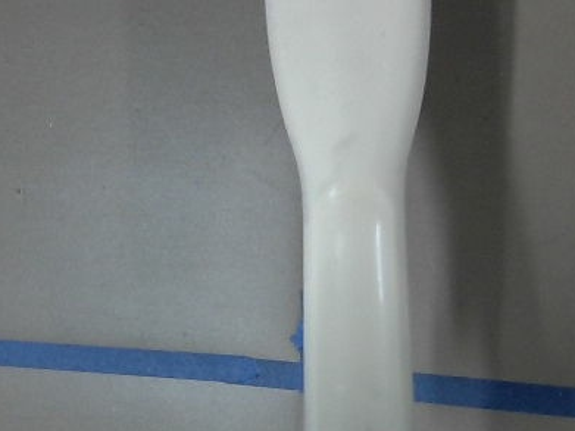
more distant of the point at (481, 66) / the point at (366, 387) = the point at (481, 66)
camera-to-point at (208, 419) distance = 23 centimetres
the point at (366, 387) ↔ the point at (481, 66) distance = 11 centimetres
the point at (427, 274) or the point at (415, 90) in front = the point at (415, 90)
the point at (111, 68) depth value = 23 centimetres
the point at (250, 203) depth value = 22 centimetres
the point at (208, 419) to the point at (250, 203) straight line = 8 centimetres
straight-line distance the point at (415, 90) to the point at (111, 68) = 12 centimetres
